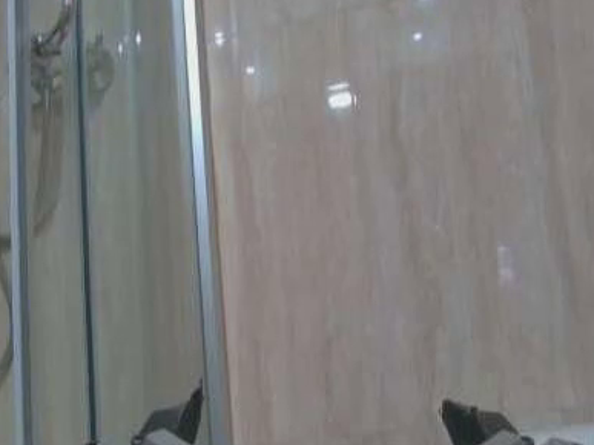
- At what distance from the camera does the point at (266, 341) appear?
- 92 centimeters
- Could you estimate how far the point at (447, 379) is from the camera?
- 86 centimeters
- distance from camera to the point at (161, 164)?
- 81 centimeters
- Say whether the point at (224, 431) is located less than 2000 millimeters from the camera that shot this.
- yes
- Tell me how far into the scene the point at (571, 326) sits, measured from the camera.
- 84 centimeters
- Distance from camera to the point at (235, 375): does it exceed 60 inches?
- no
